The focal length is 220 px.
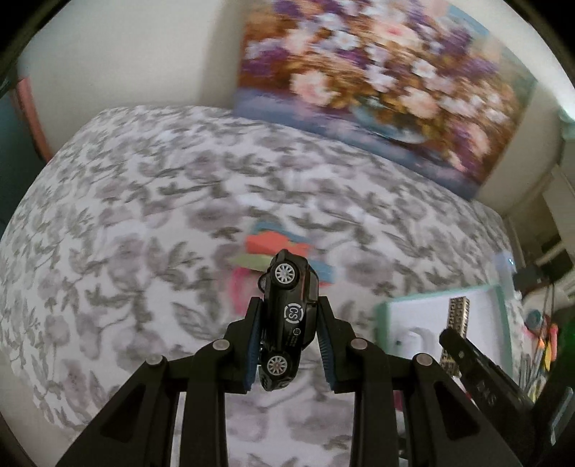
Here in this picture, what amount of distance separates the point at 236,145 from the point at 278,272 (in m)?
0.322

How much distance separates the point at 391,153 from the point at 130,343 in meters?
0.531

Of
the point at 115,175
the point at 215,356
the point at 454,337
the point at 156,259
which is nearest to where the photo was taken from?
the point at 215,356

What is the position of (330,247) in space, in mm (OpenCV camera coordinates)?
(56, 0, 277)

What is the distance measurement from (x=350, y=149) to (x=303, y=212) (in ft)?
0.653

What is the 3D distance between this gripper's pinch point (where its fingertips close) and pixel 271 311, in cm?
3.1

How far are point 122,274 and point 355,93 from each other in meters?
0.465

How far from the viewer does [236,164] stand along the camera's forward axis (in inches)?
12.91

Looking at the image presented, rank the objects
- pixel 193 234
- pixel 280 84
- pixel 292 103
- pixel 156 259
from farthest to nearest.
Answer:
1. pixel 292 103
2. pixel 280 84
3. pixel 193 234
4. pixel 156 259

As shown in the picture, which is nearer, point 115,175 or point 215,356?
point 215,356

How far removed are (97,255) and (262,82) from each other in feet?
1.339

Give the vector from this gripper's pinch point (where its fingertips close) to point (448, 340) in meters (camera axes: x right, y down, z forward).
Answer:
(0.144, 0.048, 0.014)

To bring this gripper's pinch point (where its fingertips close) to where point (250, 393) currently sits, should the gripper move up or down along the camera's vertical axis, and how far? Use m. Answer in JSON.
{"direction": "down", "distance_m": 0.113}

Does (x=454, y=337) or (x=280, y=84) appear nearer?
(x=454, y=337)

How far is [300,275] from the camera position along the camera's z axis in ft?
0.341

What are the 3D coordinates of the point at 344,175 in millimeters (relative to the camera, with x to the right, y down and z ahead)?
(98, -121, 348)

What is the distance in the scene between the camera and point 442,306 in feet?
0.833

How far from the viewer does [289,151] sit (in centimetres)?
36.0

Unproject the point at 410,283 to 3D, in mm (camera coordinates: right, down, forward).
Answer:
(173, 51, 269)

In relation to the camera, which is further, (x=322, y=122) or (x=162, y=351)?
(x=322, y=122)

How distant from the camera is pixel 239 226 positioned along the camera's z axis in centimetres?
27.4

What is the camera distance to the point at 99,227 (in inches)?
9.41

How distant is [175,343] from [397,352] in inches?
9.78

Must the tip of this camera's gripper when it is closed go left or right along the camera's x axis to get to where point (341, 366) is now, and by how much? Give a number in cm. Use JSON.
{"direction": "right", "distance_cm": 2.0}

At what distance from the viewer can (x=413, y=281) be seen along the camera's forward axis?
10.67 inches

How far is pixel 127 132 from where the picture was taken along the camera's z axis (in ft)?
1.148

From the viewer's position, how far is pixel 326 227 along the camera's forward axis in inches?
11.43
